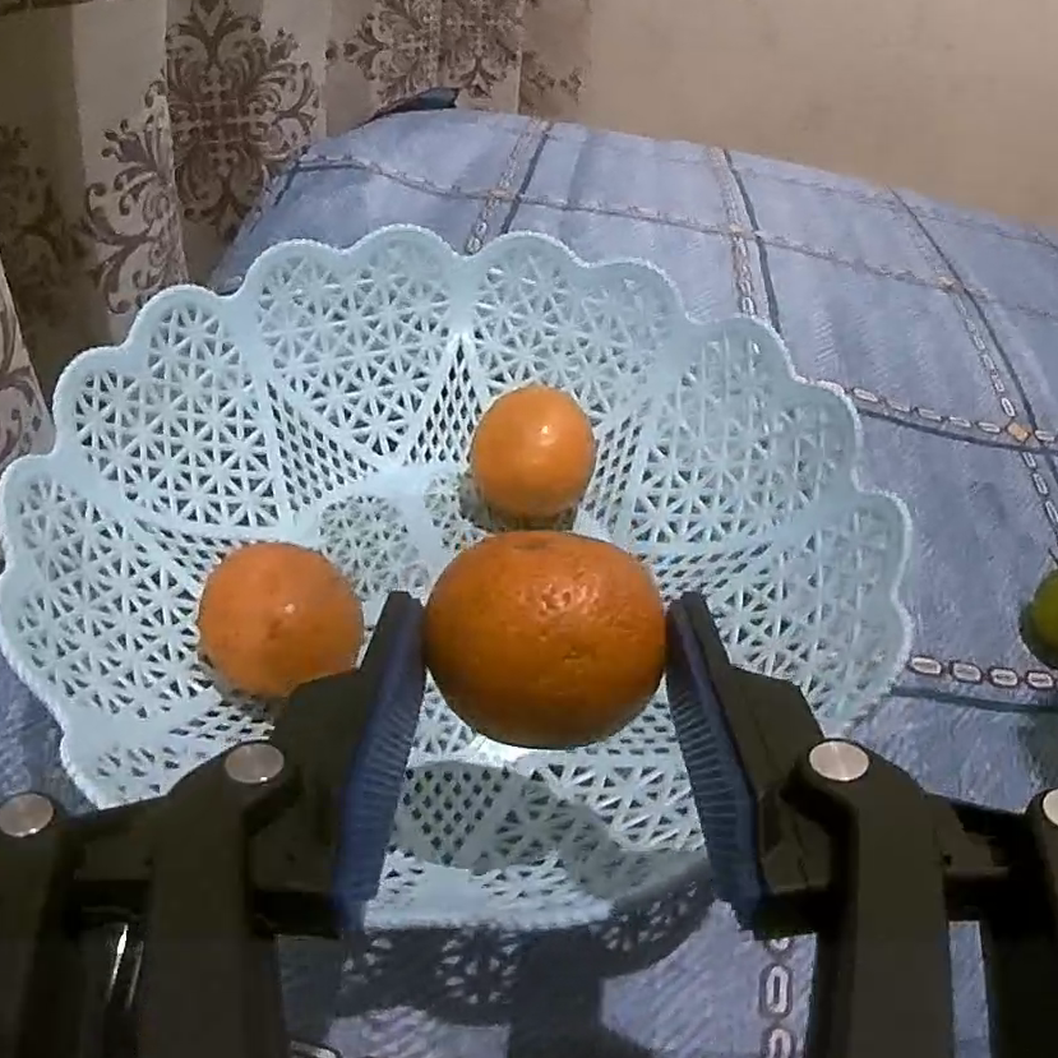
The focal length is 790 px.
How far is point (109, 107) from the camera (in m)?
0.235
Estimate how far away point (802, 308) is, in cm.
34.7
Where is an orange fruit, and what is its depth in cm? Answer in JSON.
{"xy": [544, 628], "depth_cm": 10.7}
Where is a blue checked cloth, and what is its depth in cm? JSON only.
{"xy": [1040, 392], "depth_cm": 32.8}
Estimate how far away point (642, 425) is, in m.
0.249
